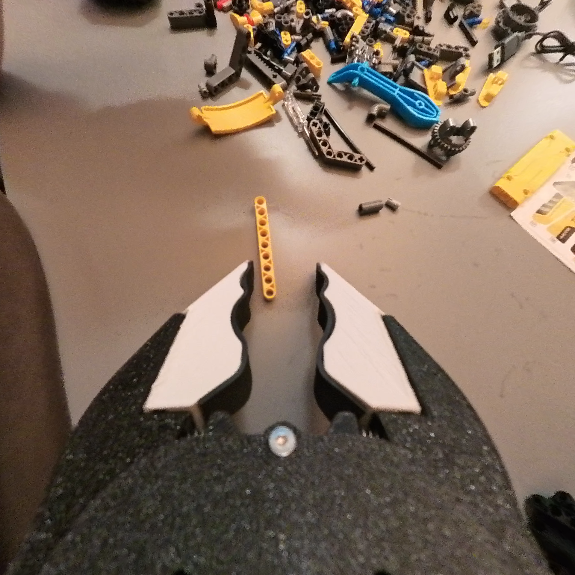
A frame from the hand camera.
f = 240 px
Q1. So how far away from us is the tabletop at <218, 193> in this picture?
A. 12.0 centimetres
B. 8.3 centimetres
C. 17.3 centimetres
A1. C. 17.3 centimetres

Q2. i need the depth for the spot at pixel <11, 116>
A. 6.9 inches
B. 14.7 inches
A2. A. 6.9 inches

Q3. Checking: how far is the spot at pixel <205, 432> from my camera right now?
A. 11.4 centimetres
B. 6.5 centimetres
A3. B. 6.5 centimetres

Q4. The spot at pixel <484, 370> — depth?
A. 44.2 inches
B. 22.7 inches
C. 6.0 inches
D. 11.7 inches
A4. C. 6.0 inches

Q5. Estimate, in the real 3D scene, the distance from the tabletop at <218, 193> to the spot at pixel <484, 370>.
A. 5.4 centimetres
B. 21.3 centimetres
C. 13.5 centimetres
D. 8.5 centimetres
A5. B. 21.3 centimetres

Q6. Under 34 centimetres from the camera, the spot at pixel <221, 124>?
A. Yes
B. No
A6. A. Yes

